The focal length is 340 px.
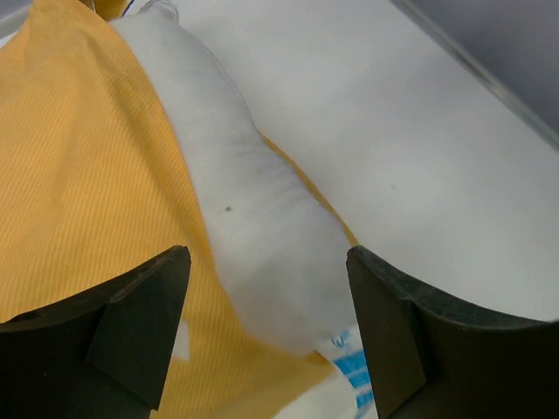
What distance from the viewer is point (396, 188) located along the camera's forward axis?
40.6 cm

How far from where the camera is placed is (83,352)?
72 mm

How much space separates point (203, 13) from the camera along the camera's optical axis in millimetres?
473

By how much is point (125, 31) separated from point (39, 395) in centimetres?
27.7

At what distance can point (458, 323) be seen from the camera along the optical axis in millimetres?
64

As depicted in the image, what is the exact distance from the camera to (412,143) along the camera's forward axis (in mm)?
427

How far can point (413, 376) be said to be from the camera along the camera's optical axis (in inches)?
3.14

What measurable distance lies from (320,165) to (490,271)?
0.226 m

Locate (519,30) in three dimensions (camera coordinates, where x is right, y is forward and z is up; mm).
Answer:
(296, 423, 224)

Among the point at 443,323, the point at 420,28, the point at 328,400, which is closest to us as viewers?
the point at 443,323

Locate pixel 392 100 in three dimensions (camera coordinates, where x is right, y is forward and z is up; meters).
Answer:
(0.146, 0.446, 0.145)

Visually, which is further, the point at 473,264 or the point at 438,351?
the point at 473,264

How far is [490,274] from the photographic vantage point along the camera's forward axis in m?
0.380

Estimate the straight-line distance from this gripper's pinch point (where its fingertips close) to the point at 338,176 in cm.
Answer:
27.2

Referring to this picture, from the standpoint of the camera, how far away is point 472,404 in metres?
0.061

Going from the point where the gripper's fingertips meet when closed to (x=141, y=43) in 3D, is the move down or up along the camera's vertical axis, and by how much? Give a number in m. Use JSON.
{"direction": "up", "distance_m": 0.145}

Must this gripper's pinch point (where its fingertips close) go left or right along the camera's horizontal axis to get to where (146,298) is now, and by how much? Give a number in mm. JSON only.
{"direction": "left", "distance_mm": 35}

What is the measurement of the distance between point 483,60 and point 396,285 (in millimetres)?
508

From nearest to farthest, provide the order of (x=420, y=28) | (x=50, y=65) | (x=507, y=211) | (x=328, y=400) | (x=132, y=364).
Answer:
(x=132, y=364)
(x=50, y=65)
(x=328, y=400)
(x=507, y=211)
(x=420, y=28)

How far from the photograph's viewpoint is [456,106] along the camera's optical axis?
0.452 meters

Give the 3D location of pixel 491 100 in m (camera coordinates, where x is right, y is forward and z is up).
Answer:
(0.286, 0.462, 0.151)

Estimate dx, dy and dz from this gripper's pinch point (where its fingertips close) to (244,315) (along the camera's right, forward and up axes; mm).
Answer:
(-13, 29, -38)

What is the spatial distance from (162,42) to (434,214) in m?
0.330

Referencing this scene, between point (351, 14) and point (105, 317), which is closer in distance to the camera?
point (105, 317)

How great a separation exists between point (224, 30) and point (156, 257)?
16.93 inches

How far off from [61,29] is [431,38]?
18.33 inches
